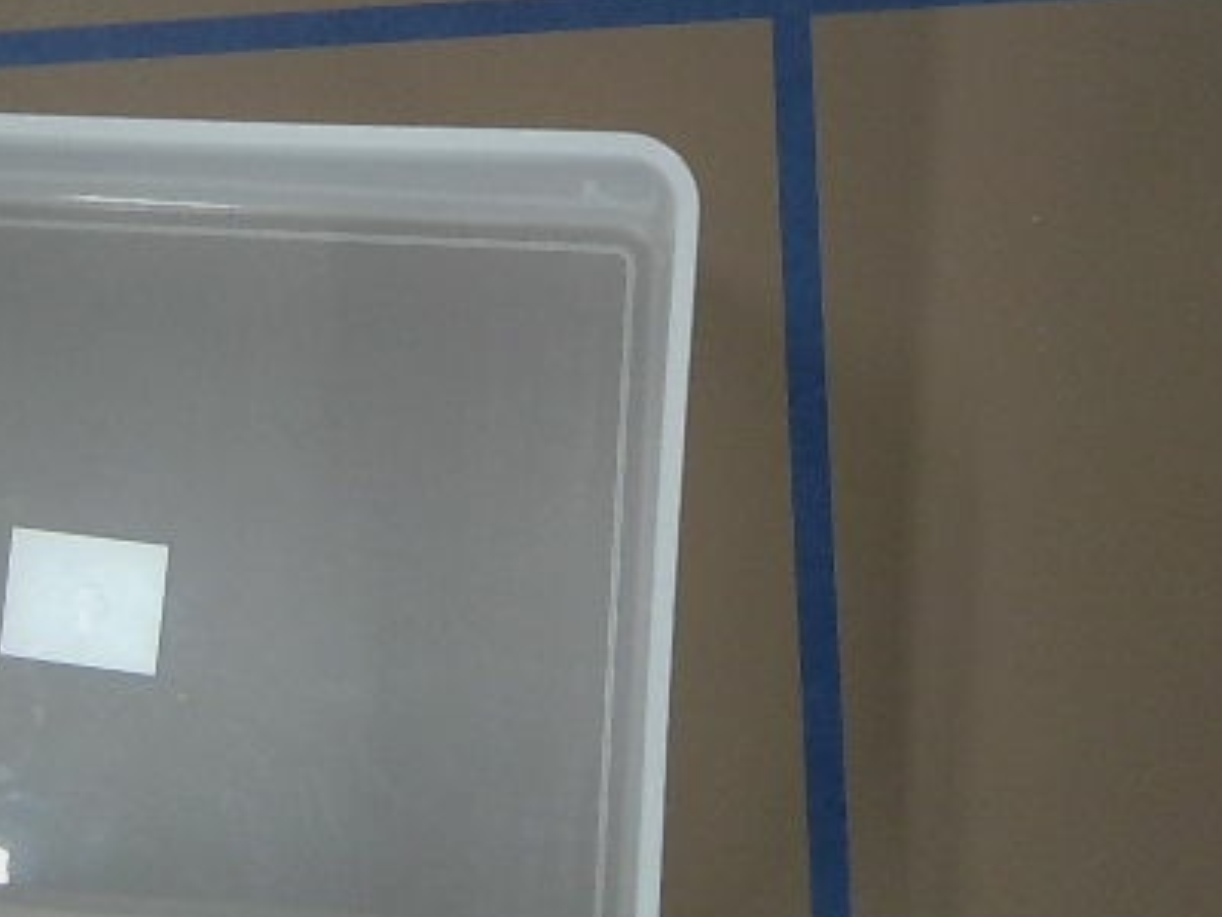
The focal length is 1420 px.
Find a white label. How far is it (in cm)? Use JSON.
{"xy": [80, 597], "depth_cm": 39.1}
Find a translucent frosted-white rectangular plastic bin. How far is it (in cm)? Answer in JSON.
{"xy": [108, 545], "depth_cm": 39.1}
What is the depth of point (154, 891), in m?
0.385
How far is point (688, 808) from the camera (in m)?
0.370
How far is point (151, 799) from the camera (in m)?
0.386
